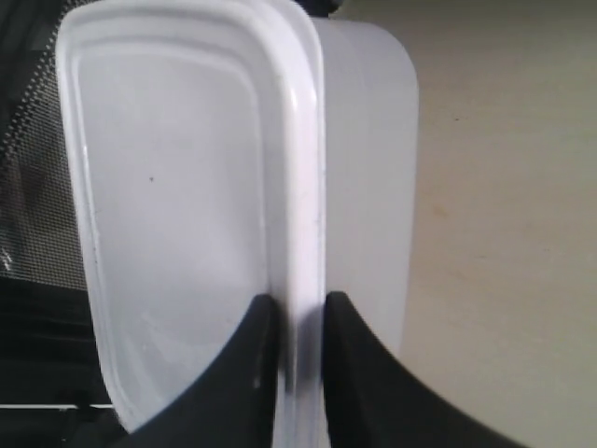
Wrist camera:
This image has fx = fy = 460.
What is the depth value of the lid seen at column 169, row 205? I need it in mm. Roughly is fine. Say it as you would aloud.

One hundred fifty millimetres.

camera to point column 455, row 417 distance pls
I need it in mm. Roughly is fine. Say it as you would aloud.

Sixty-seven millimetres.

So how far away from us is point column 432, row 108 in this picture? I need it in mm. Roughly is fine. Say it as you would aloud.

Three hundred twenty-one millimetres.

